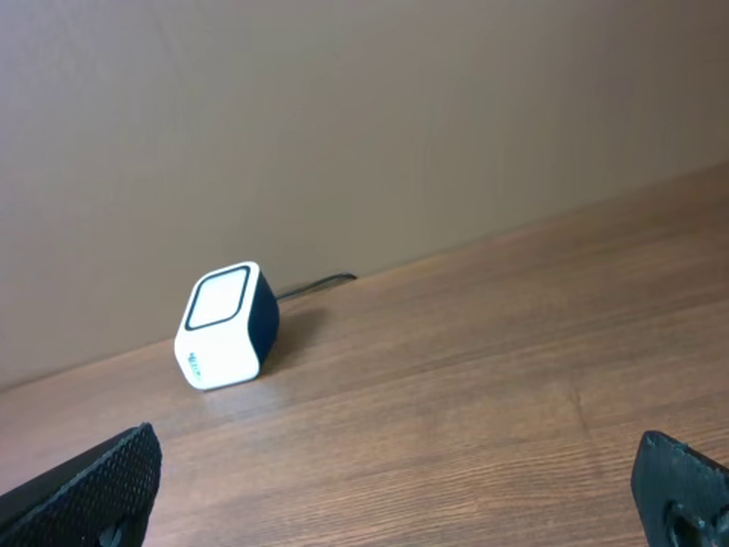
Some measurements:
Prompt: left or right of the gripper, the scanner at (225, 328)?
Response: left

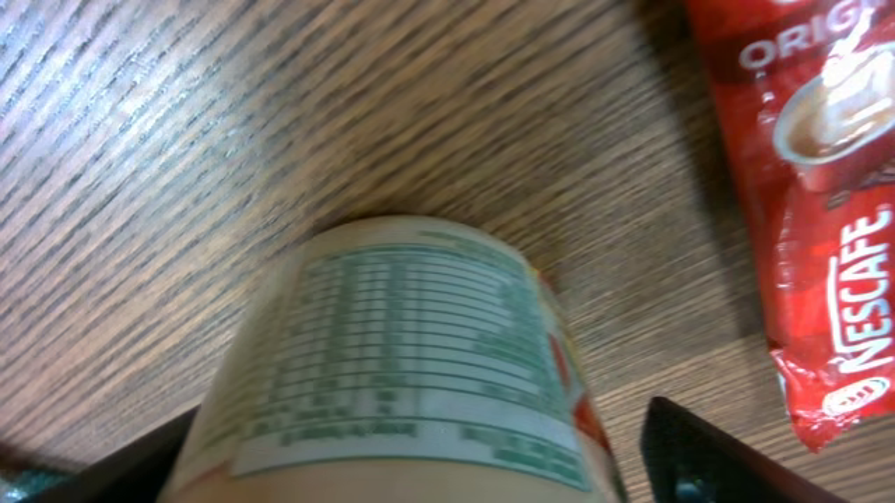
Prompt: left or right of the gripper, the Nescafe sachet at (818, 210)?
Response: right

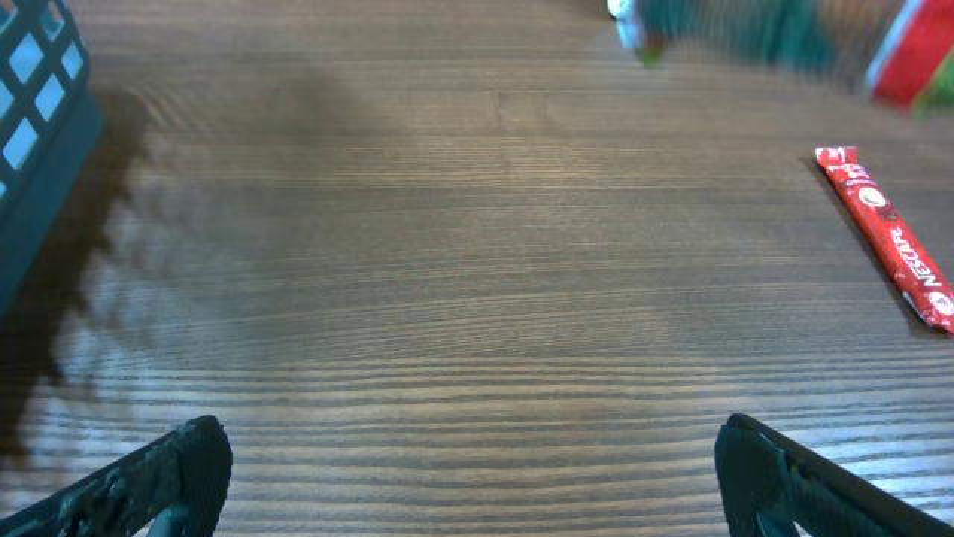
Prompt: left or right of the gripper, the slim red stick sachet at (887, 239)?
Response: right

